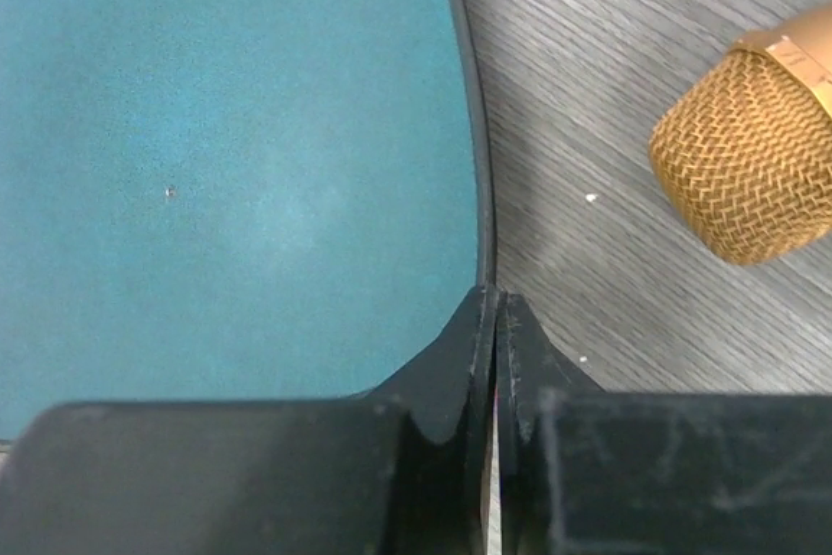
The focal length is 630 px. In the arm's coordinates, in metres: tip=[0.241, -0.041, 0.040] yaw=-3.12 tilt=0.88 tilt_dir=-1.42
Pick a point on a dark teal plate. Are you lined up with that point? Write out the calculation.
Dark teal plate: pixel (186, 118)
Going straight down, the gripper lands at: (506, 296)
Offset right in the picture ~ -0.097 m
Offset up in the picture ~ 0.053 m
Picture right, in the arm's axes = (cos(yaw), sin(yaw)) = (cos(-3.12), sin(-3.12)) = (-1.000, -0.022)
Picture up, in the arm's axes = (-sin(yaw), cos(yaw)) = (0.022, -1.000)
Move = offset right * picture right + offset up * picture up = -0.097 * (-1.000, -0.022) + 0.053 * (0.022, -1.000) = (0.098, -0.051) m
Target = tip + move = (0.241, -0.041) + (0.098, -0.051) = (0.339, -0.092) m
Length of the move = sqrt(0.098**2 + (-0.051)**2) = 0.110 m
Lined up (within 0.02 m)? 0.110 >= 0.02, so no
